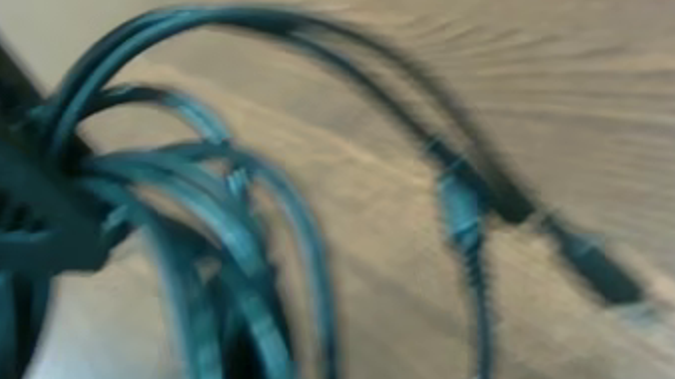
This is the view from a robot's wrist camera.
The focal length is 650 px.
distance from pixel (530, 372) to pixel (632, 210) (cm): 9.5
pixel (282, 52) depth value (cm): 61.1
distance between pixel (598, 150) and pixel (282, 52) (cm): 34.2
3D dist pixel (306, 130) to pixel (610, 36) (cm): 23.0
pixel (598, 150) depth value (cm): 34.9
pixel (610, 36) compared to pixel (306, 130), nearer: pixel (610, 36)
